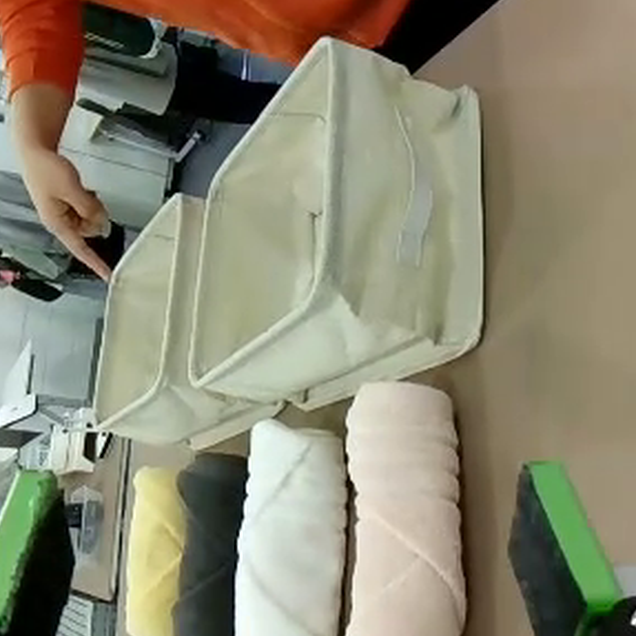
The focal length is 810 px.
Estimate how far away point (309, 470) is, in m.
0.633
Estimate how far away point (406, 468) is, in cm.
51.0
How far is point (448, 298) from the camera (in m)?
0.552
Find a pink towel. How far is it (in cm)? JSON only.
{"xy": [404, 539], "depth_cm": 48.9}
